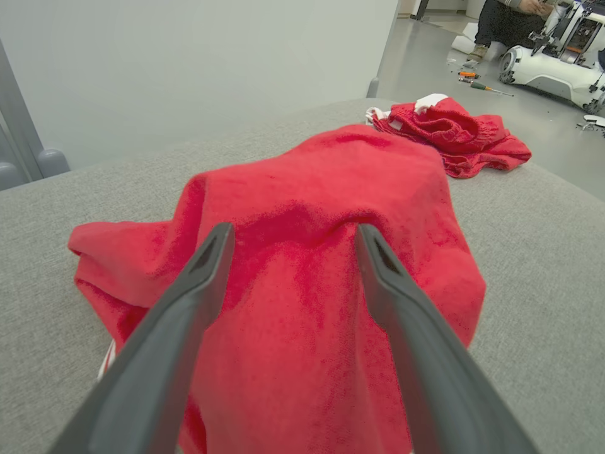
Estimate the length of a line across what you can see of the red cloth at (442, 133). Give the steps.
Physical size ≈ 18.0 cm
Endpoints: (389, 114), (521, 163)
Size in the image = √((521 - 389)² + (163 - 114)²) = 141 px
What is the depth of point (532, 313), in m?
0.230
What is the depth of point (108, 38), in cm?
47.9
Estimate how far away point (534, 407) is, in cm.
17.7
